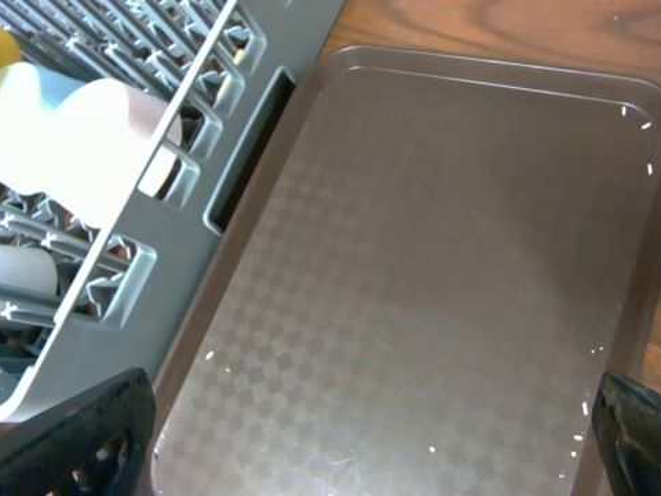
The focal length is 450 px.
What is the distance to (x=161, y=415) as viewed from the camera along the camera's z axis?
350mm

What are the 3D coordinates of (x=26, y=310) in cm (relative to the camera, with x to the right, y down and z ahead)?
(-24.3, 5.0, 37.8)

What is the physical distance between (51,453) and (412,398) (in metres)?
0.246

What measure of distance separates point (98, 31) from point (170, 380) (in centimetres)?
37.7

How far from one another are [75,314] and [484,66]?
13.33 inches

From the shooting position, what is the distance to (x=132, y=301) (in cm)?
33.0

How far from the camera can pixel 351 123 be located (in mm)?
372

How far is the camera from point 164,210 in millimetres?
330

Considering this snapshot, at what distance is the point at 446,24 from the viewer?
14.65 inches

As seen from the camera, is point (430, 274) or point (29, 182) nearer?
point (430, 274)

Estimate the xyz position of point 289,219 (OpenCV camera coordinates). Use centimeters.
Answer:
(-3.2, -2.3, 36.6)

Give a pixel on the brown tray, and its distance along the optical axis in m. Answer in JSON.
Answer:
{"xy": [442, 262], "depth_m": 0.306}

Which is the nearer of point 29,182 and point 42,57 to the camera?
point 29,182

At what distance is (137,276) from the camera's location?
331mm

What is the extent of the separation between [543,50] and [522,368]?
240 mm

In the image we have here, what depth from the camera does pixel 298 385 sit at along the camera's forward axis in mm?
320

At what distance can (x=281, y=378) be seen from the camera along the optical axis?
12.83 inches

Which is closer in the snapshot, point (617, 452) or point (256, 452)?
point (617, 452)
